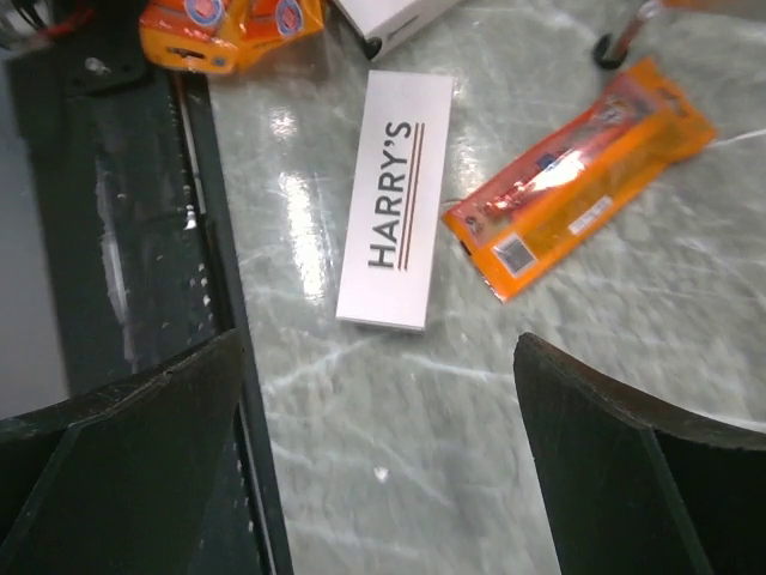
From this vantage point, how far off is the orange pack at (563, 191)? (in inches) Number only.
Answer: 11.9
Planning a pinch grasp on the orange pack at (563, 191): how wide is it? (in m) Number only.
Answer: 0.068
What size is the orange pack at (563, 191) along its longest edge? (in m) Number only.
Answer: 0.185
